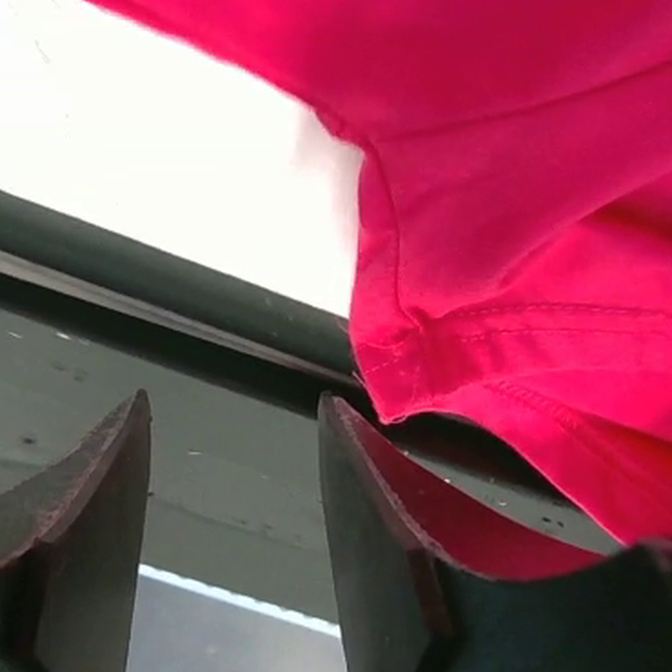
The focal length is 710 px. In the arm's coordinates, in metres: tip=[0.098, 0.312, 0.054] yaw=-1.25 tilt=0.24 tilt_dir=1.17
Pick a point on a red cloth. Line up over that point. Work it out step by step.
Red cloth: pixel (569, 66)
Going straight down, the gripper lands at: (264, 286)
Gap right in the image ≈ 0.055 m
Gap up in the image ≈ 0.064 m
Image right, in the arm's axes = (cos(yaw), sin(yaw)) = (cos(-1.25), sin(-1.25)) = (0.315, -0.949)
Image up, in the arm's axes = (-sin(yaw), cos(yaw)) = (0.949, 0.315)
Move = gap right × image right + gap up × image up = 0.055 × (0.315, -0.949) + 0.064 × (0.949, 0.315) = (0.078, -0.032) m
New position = tip + move = (0.098, 0.312) + (0.078, -0.032) = (0.176, 0.280) m
Length of the move = √(0.078² + (-0.032)²) = 0.084 m
Already lined up (within 0.02 m)? 0.084 ≥ 0.02, so no
